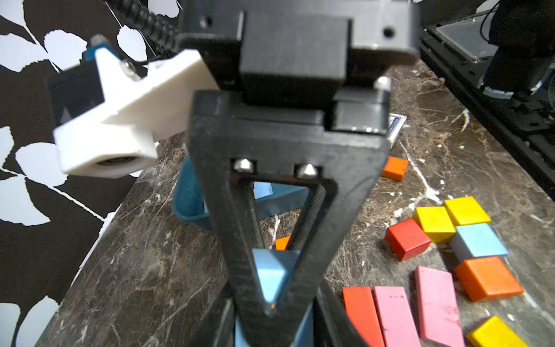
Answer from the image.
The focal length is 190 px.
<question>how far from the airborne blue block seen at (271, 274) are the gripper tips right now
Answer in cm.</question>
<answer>2.5 centimetres.</answer>
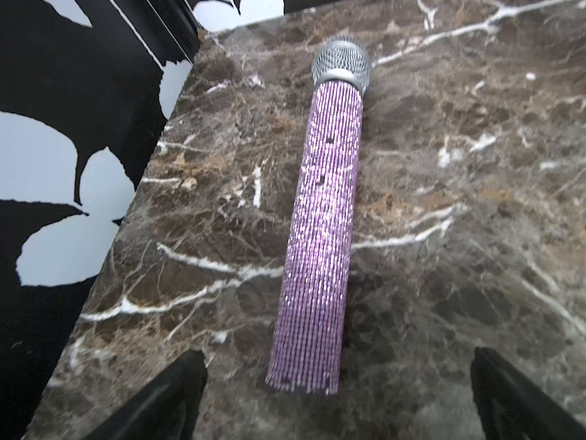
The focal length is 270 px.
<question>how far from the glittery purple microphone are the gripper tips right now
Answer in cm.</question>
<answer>6.7 centimetres.</answer>
